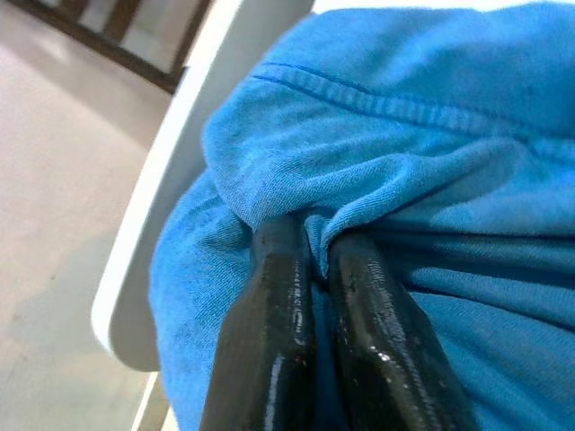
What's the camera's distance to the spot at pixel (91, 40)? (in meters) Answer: 0.694
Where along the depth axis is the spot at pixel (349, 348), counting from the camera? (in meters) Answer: 0.063
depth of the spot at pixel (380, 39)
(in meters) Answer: 0.119
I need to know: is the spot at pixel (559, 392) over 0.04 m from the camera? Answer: yes
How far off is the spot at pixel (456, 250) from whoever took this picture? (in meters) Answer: 0.088
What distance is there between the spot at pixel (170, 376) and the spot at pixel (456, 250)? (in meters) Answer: 0.080
